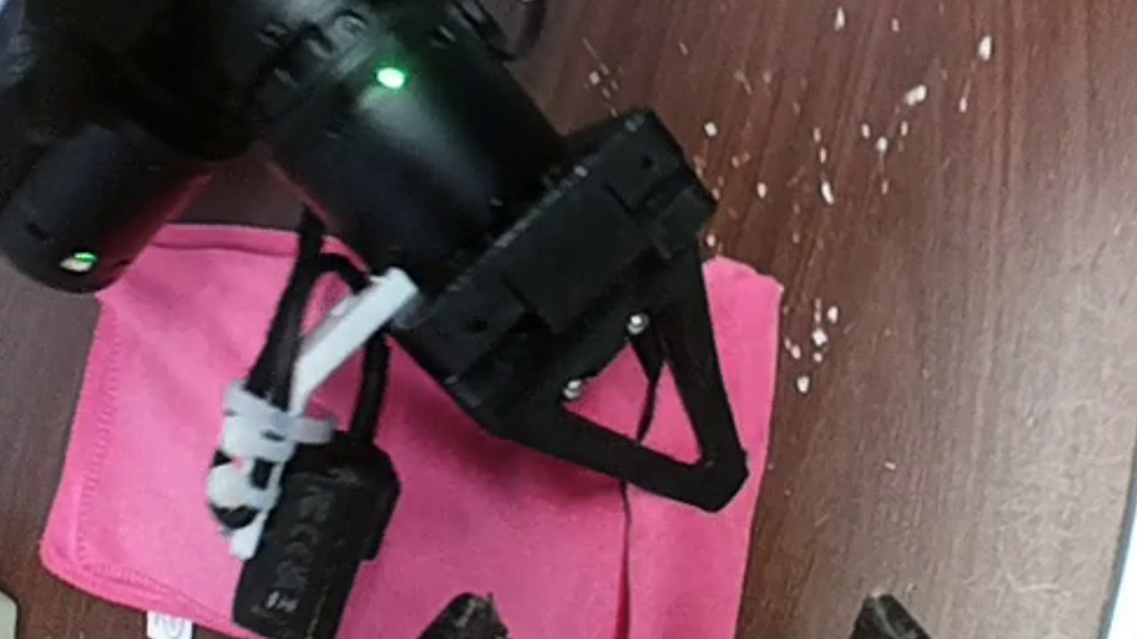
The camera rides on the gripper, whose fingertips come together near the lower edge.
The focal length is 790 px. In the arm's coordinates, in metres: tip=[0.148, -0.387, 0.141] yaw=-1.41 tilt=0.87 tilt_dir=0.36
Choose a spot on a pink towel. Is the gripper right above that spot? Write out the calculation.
Pink towel: at (621, 591)
Spot straight below the gripper: (773, 594)
Error right in the image ≈ -0.041 m
Error up in the image ≈ 0.002 m
Image right, in the arm's axes = (cos(yaw), sin(yaw)) = (cos(-1.41), sin(-1.41)) = (0.160, -0.987)
Image up, in the arm's axes = (-sin(yaw), cos(yaw)) = (0.987, 0.160)
Move = error right × image right + error up × image up = -0.041 × (0.160, -0.987) + 0.002 × (0.987, 0.160) = (-0.005, 0.041) m
Target = tip + move = (0.148, -0.387) + (-0.005, 0.041) = (0.143, -0.346) m
Distance to move = √((-0.005)² + 0.041²) = 0.041 m
Lined up (within 0.02 m)? 0.041 ≥ 0.02, so no
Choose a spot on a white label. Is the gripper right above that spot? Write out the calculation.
White label: at (171, 633)
Spot straight below the gripper: (773, 594)
Error right in the image ≈ -0.229 m
Error up in the image ≈ -0.037 m
Image right, in the arm's axes = (cos(yaw), sin(yaw)) = (cos(-1.41), sin(-1.41)) = (0.160, -0.987)
Image up, in the arm's axes = (-sin(yaw), cos(yaw)) = (0.987, 0.160)
Move = error right × image right + error up × image up = -0.229 × (0.160, -0.987) + (-0.037) × (0.987, 0.160) = (-0.073, 0.220) m
Target = tip + move = (0.148, -0.387) + (-0.073, 0.220) = (0.075, -0.167) m
Distance to move = √((-0.073)² + 0.220²) = 0.232 m
Lined up (within 0.02 m)? 0.232 ≥ 0.02, so no
